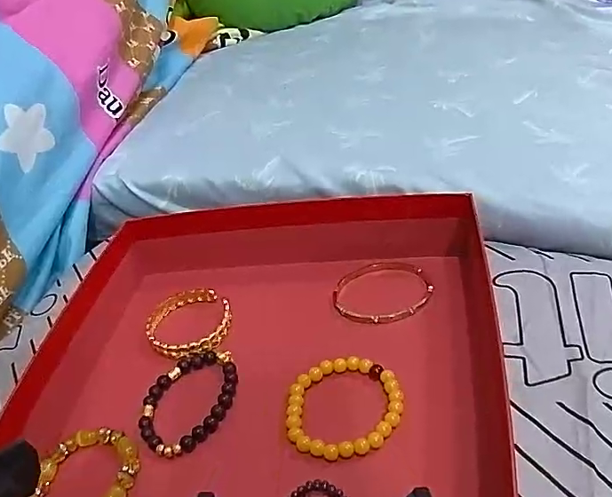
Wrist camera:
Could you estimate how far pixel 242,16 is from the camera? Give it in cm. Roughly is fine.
90 centimetres

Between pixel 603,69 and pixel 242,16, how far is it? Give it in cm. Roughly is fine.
58 centimetres

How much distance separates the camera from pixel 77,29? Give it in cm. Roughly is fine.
51 centimetres

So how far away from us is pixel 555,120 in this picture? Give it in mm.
459 millimetres

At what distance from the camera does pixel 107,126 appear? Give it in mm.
534 millimetres

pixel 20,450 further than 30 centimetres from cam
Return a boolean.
false

